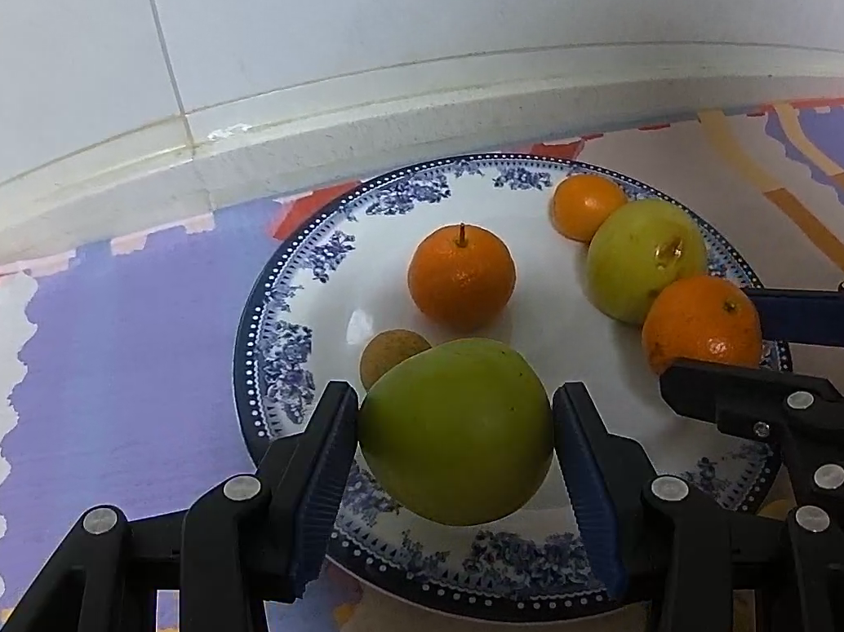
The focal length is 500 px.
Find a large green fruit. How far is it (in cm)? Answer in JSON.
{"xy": [453, 427], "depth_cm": 10.1}
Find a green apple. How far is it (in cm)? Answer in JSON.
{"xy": [648, 244], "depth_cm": 17.0}
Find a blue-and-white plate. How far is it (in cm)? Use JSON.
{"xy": [330, 288], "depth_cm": 20.8}
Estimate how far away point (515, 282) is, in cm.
19.8
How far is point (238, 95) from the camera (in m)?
0.226
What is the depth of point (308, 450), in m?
0.089
